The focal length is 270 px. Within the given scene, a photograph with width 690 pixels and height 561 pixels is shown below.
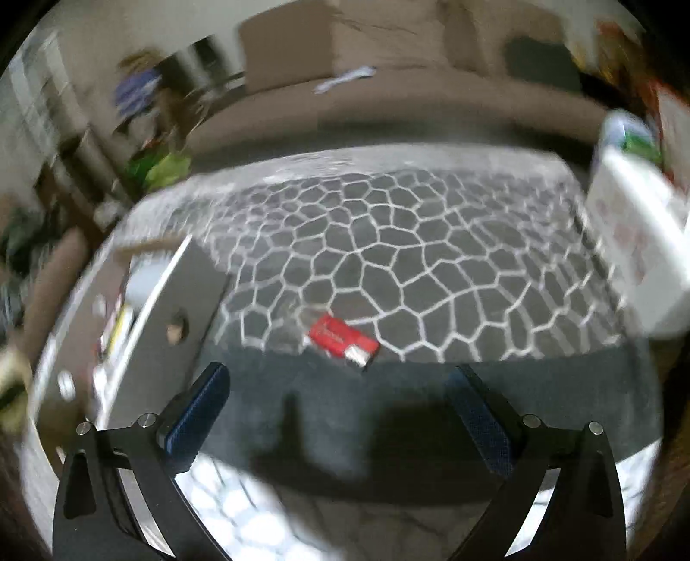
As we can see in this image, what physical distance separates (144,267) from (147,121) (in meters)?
1.66

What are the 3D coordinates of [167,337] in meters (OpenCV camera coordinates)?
(-0.130, 0.039, 0.169)

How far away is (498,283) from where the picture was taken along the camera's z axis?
18.4 cm

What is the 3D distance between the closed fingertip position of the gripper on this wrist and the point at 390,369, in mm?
51

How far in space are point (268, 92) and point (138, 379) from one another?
137.7 centimetres

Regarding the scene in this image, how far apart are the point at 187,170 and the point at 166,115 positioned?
0.61 metres

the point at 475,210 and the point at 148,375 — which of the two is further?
the point at 475,210

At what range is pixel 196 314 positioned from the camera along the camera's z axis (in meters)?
0.20

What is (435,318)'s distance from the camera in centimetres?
18.0

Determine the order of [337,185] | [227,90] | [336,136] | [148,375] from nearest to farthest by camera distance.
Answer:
[148,375]
[337,185]
[336,136]
[227,90]

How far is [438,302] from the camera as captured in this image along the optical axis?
0.19 m

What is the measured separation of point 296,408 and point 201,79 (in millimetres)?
2077

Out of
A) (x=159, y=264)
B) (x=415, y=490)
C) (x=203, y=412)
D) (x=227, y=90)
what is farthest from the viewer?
(x=227, y=90)

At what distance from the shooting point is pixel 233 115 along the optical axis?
83.9cm

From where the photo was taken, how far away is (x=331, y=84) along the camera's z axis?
0.76 m

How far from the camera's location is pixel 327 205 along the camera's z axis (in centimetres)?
28.5

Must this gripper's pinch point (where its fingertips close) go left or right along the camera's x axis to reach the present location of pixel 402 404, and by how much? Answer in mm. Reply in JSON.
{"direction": "right", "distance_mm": 38}

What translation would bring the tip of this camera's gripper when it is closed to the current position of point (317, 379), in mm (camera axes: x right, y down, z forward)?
(-16, 26, 42)

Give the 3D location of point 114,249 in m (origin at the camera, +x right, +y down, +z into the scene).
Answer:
(-0.283, -0.047, 0.243)

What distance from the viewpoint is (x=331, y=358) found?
0.585ft

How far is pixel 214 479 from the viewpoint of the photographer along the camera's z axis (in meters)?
0.14

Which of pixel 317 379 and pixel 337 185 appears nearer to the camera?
pixel 317 379

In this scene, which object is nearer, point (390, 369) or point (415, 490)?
point (415, 490)

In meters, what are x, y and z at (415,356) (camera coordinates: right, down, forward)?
(0.051, 0.046, 0.167)

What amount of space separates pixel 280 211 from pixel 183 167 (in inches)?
46.76

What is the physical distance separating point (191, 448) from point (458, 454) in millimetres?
139

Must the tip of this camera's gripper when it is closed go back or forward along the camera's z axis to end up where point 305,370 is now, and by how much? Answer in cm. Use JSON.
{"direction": "forward", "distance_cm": 4.8}
